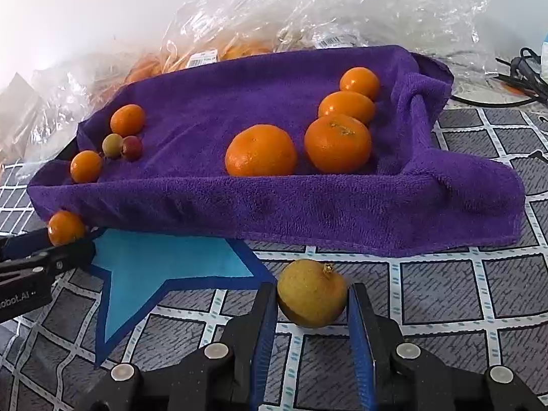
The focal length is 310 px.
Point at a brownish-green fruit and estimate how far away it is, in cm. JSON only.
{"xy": [312, 294], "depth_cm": 10.8}
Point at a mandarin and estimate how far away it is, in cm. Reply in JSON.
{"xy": [337, 143], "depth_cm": 17.4}
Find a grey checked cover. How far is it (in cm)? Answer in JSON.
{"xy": [509, 301], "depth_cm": 11.9}
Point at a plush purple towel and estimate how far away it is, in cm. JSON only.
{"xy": [416, 198], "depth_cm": 13.4}
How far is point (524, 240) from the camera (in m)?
0.138
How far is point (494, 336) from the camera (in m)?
0.109
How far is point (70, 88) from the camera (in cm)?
33.4
